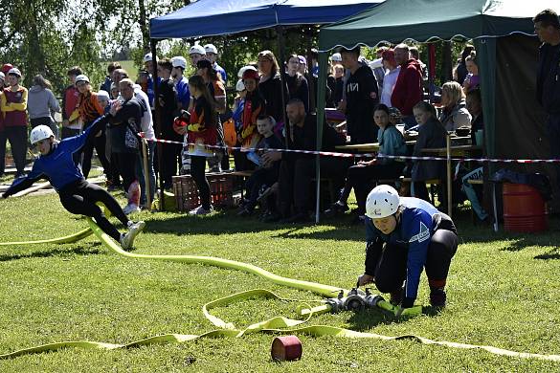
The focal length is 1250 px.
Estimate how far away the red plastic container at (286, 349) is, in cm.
758.6
